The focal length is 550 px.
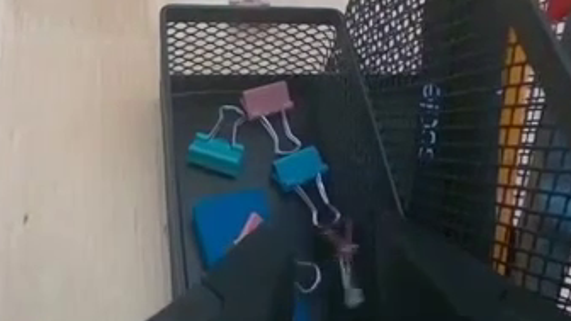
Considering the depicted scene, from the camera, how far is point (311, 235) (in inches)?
6.32

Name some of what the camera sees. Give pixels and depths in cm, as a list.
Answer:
- organizer [255, 163]: 16.8 cm

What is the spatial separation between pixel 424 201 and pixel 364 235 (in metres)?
0.028

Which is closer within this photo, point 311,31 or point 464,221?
point 464,221

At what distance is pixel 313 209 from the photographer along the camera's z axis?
0.536ft

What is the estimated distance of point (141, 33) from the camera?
188 millimetres

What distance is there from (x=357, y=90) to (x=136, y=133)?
0.068m

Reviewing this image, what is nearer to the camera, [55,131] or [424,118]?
[424,118]

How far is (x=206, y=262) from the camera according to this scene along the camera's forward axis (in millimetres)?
147

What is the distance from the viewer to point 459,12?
0.108 metres

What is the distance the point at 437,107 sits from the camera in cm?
11.8

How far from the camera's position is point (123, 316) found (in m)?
0.140

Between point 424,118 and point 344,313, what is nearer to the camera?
point 424,118

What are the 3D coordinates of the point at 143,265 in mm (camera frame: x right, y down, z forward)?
(-38, 28, 148)

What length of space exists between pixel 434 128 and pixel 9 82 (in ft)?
0.417

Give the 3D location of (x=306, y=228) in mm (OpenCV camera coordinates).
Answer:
(6, 20, 161)

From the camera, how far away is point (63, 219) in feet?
0.492

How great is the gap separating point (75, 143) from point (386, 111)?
3.55 inches
